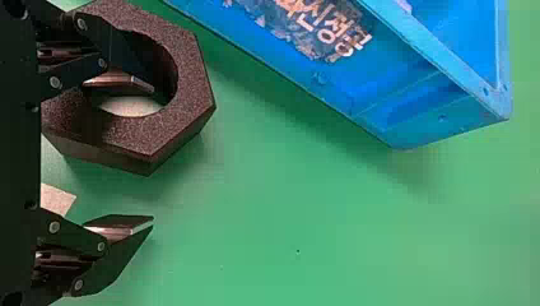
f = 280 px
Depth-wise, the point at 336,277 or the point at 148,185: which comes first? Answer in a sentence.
It's the point at 148,185.

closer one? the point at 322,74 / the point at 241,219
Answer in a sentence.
That would be the point at 241,219.

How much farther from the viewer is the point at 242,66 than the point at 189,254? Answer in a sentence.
The gap is 0.05 meters.

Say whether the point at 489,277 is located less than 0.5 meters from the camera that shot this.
yes

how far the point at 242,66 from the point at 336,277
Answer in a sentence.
It's about 0.19 meters.

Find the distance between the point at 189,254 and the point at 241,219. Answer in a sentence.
It's about 0.04 meters.

